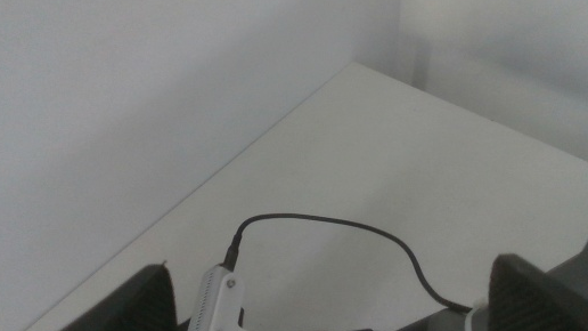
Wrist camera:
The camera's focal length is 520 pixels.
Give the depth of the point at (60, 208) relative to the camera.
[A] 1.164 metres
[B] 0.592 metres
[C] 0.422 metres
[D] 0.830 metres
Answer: B
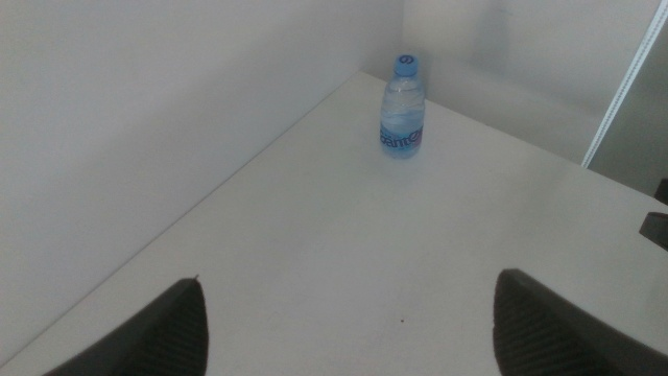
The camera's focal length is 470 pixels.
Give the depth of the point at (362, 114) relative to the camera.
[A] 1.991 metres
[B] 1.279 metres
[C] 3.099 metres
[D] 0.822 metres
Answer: D
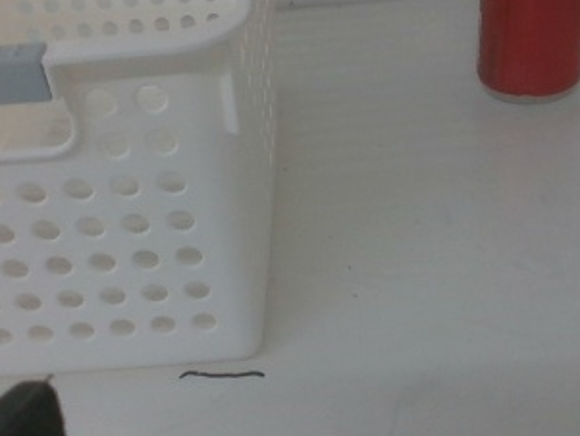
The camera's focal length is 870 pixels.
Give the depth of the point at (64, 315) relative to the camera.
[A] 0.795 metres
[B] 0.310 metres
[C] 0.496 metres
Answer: B
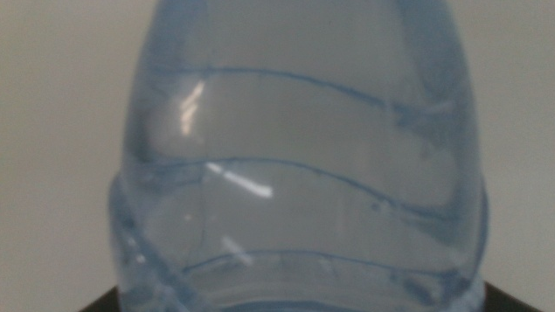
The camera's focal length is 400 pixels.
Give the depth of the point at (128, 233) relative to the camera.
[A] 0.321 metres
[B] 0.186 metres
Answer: B
